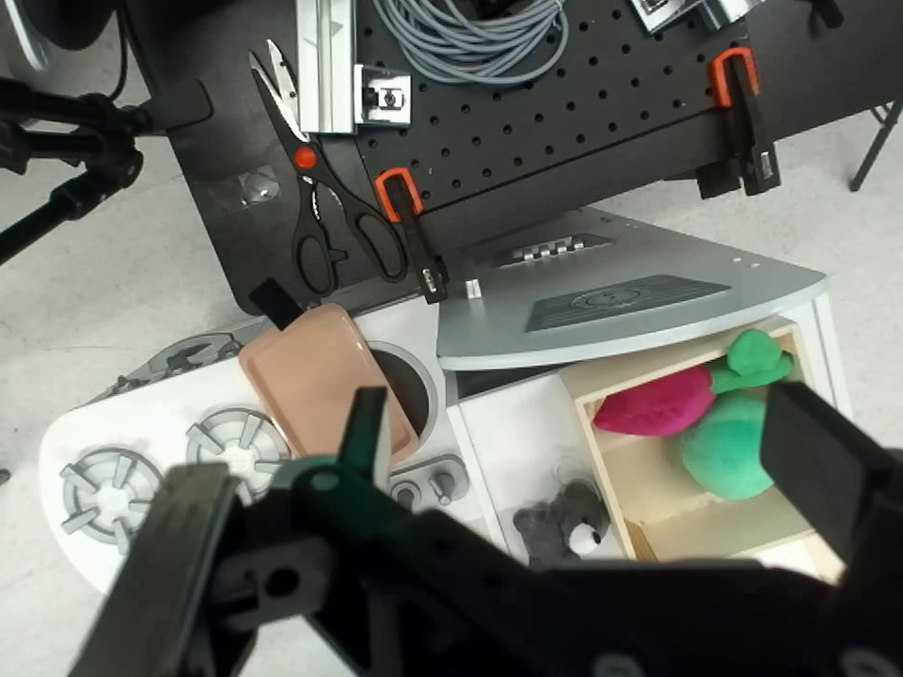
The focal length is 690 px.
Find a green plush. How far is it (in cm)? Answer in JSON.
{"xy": [721, 440], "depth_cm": 41.2}
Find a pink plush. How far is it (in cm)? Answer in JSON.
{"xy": [655, 410], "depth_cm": 40.9}
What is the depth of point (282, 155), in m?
0.547
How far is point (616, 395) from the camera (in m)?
0.423
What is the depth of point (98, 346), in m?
1.357
